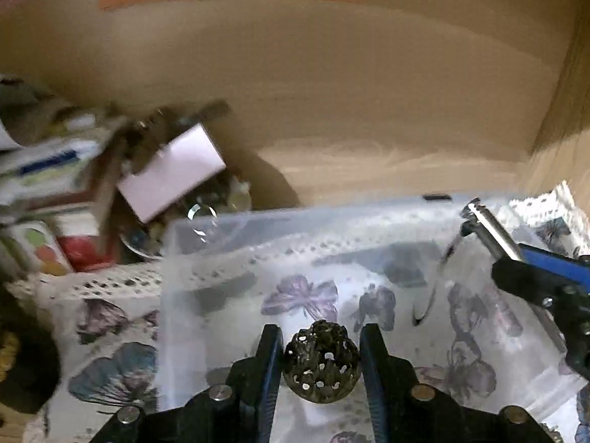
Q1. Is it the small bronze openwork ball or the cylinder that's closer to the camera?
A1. The small bronze openwork ball

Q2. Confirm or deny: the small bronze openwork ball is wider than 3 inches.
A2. Nope

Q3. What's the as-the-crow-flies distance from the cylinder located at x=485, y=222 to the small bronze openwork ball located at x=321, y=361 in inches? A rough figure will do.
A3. 5 inches

